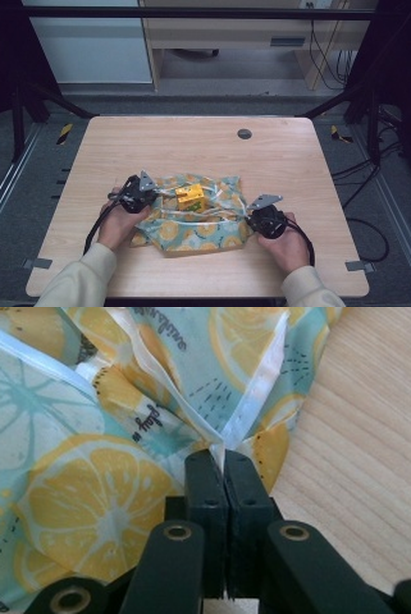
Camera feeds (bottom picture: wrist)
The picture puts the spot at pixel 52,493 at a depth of 4.3 inches.
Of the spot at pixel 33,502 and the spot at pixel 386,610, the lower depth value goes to the spot at pixel 386,610.
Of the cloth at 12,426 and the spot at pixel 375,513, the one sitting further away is the spot at pixel 375,513.
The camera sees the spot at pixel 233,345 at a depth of 4.6 inches.
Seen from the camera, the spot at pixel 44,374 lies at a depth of 4.1 inches.
